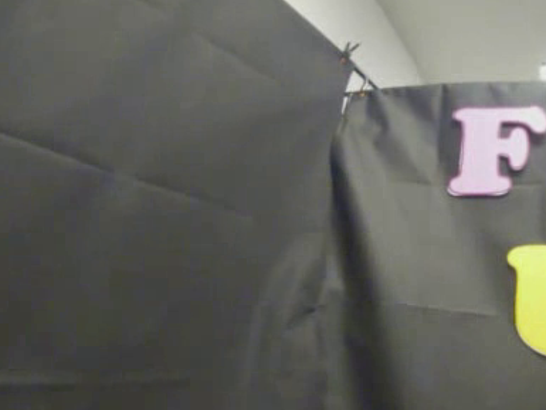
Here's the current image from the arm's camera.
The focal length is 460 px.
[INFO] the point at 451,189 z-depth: 120 cm.
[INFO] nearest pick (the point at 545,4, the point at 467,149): The point at 467,149.
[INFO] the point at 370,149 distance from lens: 138 cm.
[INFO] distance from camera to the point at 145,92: 87 cm.
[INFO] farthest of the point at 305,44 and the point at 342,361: The point at 305,44.
